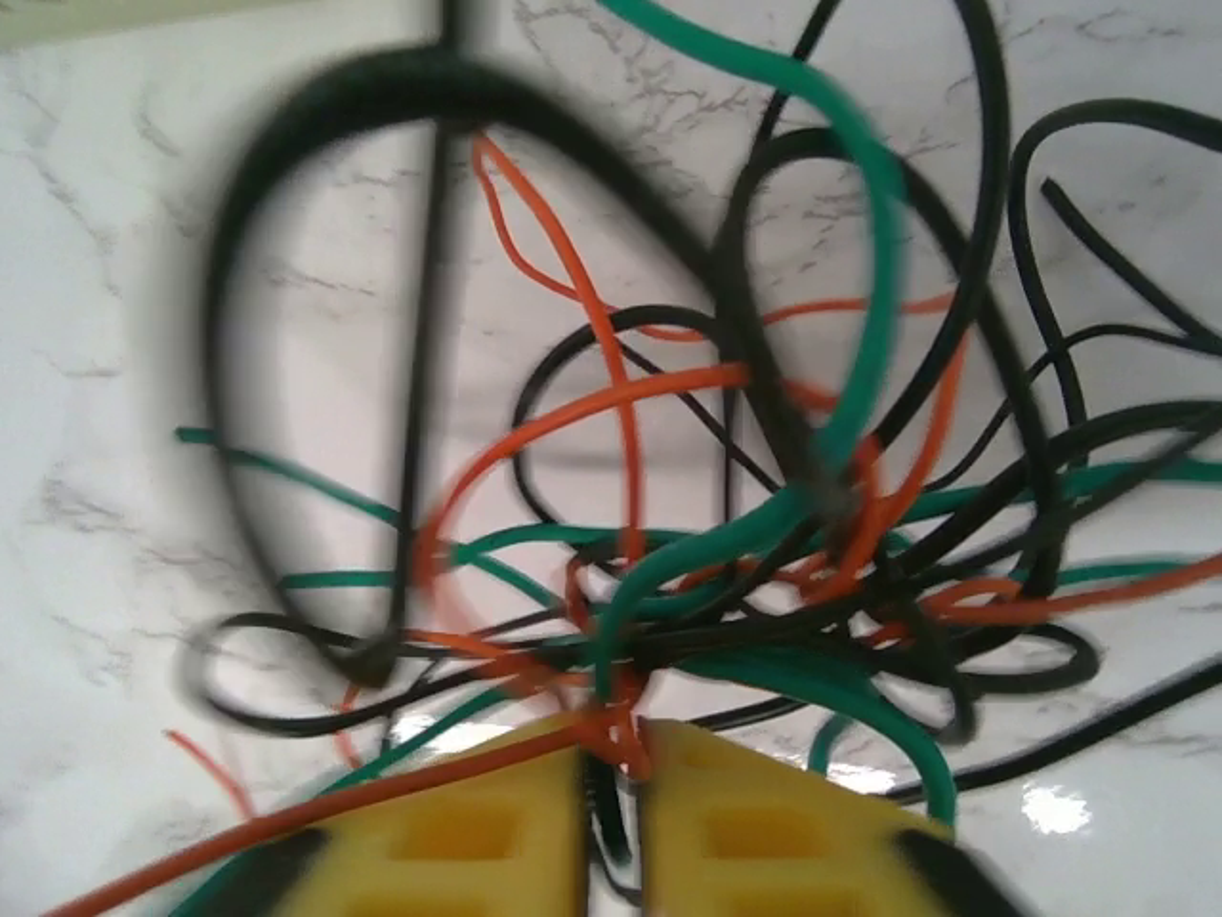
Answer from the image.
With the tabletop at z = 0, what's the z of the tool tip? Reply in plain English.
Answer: The tips are 6.7 centimeters up.
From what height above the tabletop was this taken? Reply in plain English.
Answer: It's 15.2 centimeters up.
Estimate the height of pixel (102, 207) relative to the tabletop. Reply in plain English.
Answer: Its height is 0.0 centimeters.
